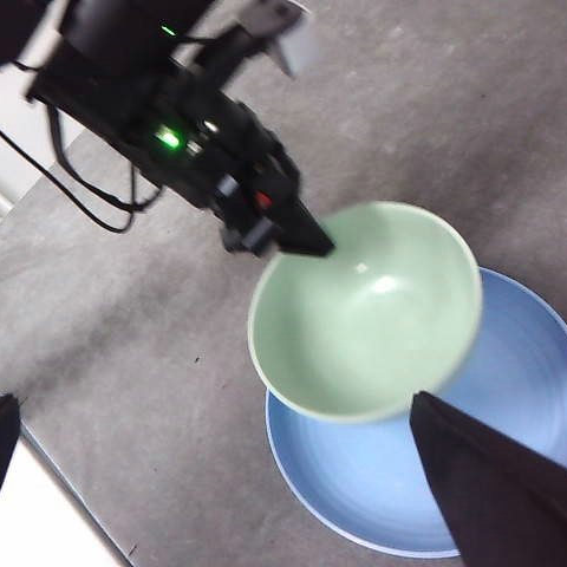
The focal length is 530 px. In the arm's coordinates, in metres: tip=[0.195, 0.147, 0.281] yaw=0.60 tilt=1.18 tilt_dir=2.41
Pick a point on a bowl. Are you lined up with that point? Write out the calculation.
Bowl: pixel (365, 310)
Spot straight below the gripper: below the picture
Offset right in the picture ≈ 0.005 m
Offset up in the picture ≈ 0.164 m
Picture right, in the arm's axes = (cos(yaw), sin(yaw)) = (cos(0.60), sin(0.60)) = (0.825, 0.565)
Picture up, in the arm's axes = (-sin(yaw), cos(yaw)) = (-0.565, 0.825)
Move = offset right * picture right + offset up * picture up = 0.005 * (0.825, 0.565) + 0.164 * (-0.565, 0.825) = (-0.089, 0.138) m
New position = tip + move = (0.195, 0.147) + (-0.089, 0.138) = (0.106, 0.285) m
Length of the move = sqrt((-0.089)^2 + 0.138^2) = 0.164 m
Lined up (within 0.02 m)? 0.164 >= 0.02, so no
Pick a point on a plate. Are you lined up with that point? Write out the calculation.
Plate: pixel (513, 414)
Spot straight below the gripper: below the picture
Offset right in the picture ≈ 0.066 m
Offset up in the picture ≈ 0.099 m
Picture right, in the arm's axes = (cos(yaw), sin(yaw)) = (cos(0.60), sin(0.60)) = (0.825, 0.565)
Picture up, in the arm's axes = (-sin(yaw), cos(yaw)) = (-0.565, 0.825)
Move = offset right * picture right + offset up * picture up = 0.066 * (0.825, 0.565) + 0.099 * (-0.565, 0.825) = (-0.001, 0.119) m
New position = tip + move = (0.195, 0.147) + (-0.001, 0.119) = (0.194, 0.266) m
Length of the move = sqrt((-0.001)^2 + 0.119^2) = 0.119 m
Lined up (within 0.02 m)? 0.119 >= 0.02, so no
